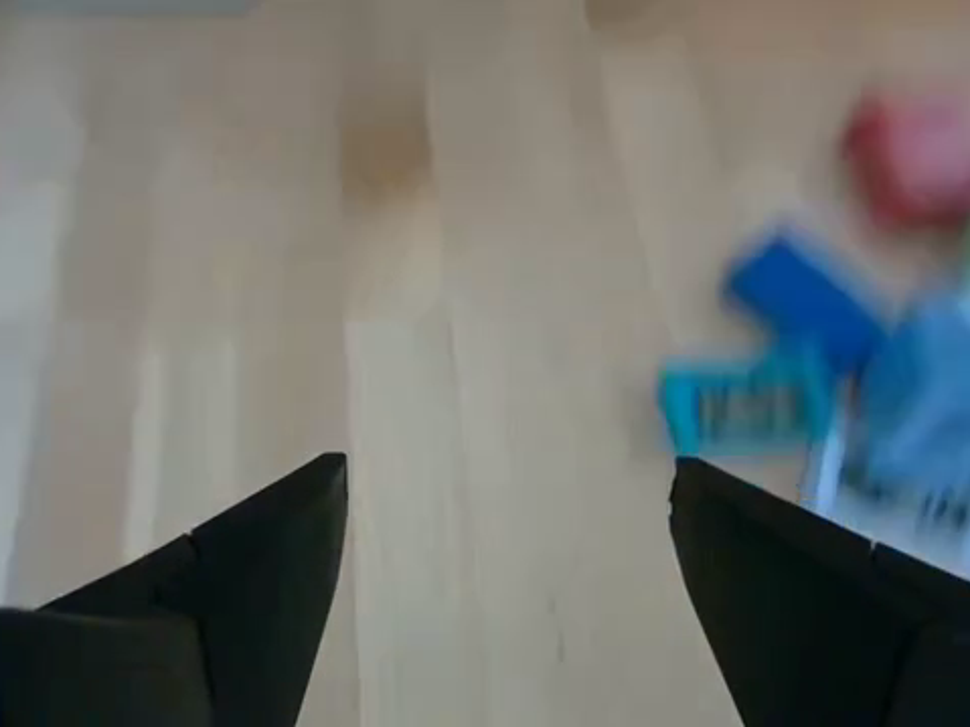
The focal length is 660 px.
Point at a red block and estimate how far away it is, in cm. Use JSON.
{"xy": [928, 158], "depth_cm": 27.8}
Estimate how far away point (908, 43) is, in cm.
33.8
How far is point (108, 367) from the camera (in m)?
0.29
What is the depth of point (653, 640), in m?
0.24
